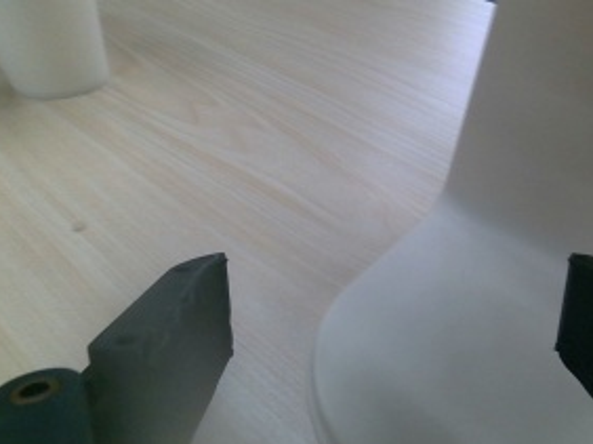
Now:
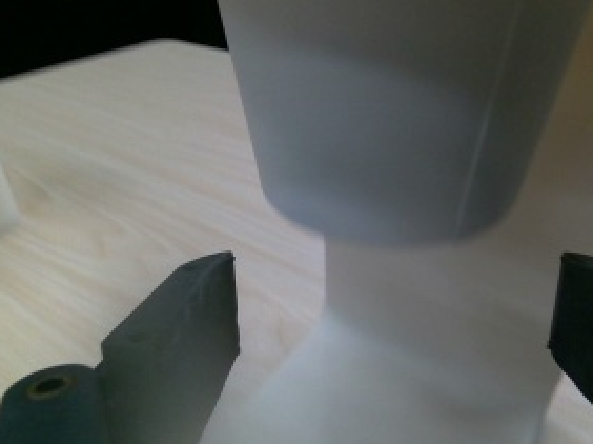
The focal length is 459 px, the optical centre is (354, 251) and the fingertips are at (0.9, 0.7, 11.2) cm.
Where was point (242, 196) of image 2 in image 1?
[340, 87]
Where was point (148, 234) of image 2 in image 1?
[242, 109]
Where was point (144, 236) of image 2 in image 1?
[238, 111]
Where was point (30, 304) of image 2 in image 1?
[129, 158]
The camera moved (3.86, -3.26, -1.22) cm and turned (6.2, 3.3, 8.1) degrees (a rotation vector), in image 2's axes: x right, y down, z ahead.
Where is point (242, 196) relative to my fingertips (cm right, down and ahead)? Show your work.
Match in image 1: (340, 87)
Lens distortion: small
With the camera's turn undone = (340, 87) rotated by (-6.2, -3.3, -8.1) degrees = (295, 146)
Disparity in x = 295 − 242 = 53 px
Pixels from centre = 295 − 354 = -59 px
Depth = (focal length × move right − pixels from centre × move ahead) ÷ disparity = (459 × 3.86 − (-59) × (-1.22)) ÷ 53 = (1771.74 − 71.98) ÷ 53 = 1699.76 ÷ 53 = 32.1 cm
Right of the camera = (x − centre x) × depth ÷ focal length = (242 − 354) × 32.1 ÷ 459 = -7.8 cm
Down from the camera = (y − centre y) × depth ÷ focal length = (196 − 251) × 32.1 ÷ 459 = -3.8 cm
Offset = (right, down, depth) − fingertips = (-7.8, -3.8, 32.1) − (0.9, 0.7, 11.2) = (-8.7, -4.5, 20.9) cm
Between the fingers? no
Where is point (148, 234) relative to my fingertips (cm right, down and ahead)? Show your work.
Match in image 1: (242, 109)
Lens distortion: small
With the camera's turn undone = (242, 109) rotated by (-6.2, -3.3, -8.1) degrees = (201, 179)
Disparity in y = 179 − 234 = -55 px
Pixels from centre = 179 − 251 = -72 px
Depth = (focal length × move down − pixels from centre × move ahead) ÷ disparity = (459 × (-3.26) − (-72) × (-1.22)) ÷ (-55) = (-1496.34 − 87.84) ÷ (-55) = -1584.18 ÷ (-55) = 28.8 cm
Right of the camera = (x − centre x) × depth ÷ focal length = (148 − 354) × 28.8 ÷ 459 = -12.9 cm
Down from the camera = (y − centre y) × depth ÷ focal length = (234 − 251) × 28.8 ÷ 459 = -1.1 cm
Offset = (right, down, depth) − fingertips = (-12.9, -1.1, 28.8) − (0.9, 0.7, 11.2) = (-13.8, -1.8, 17.6) cm
Between the fingers? no
